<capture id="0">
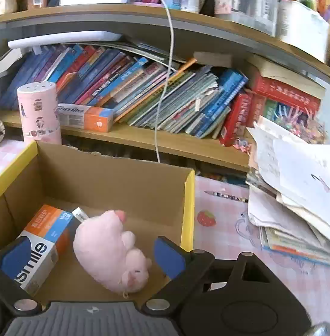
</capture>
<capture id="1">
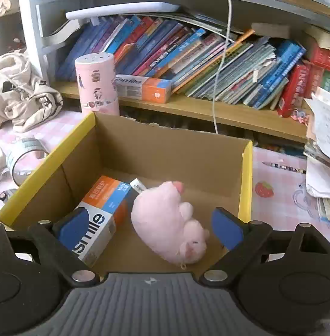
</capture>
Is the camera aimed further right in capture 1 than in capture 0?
no
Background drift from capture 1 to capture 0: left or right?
left
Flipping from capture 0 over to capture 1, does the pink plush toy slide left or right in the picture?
right
